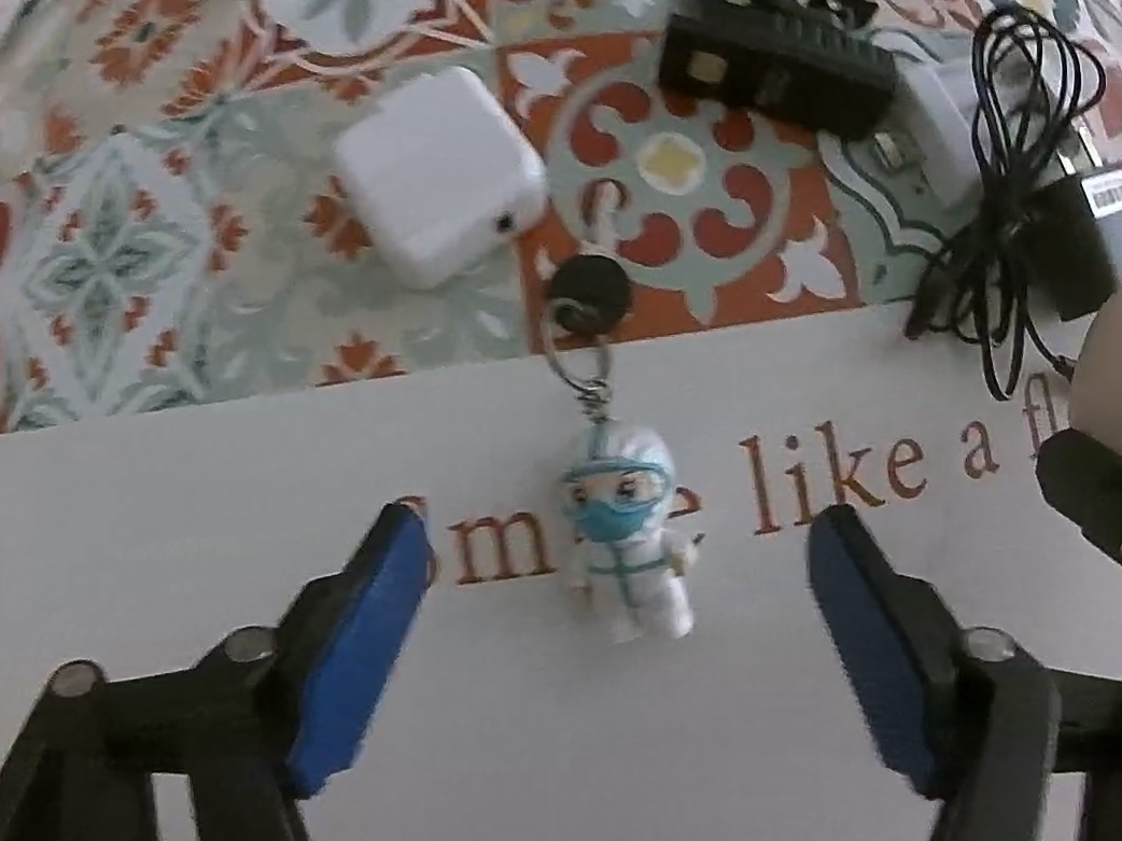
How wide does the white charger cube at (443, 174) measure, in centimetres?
Close to 4.4 cm.

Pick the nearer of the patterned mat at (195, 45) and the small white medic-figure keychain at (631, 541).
The small white medic-figure keychain is closer.

